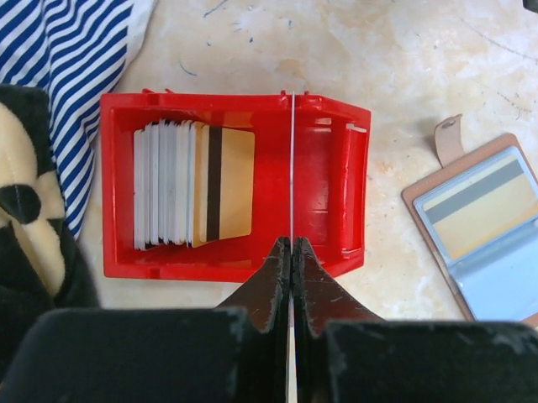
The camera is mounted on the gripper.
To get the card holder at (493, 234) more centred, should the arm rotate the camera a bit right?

yes

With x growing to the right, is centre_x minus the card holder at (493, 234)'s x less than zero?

yes

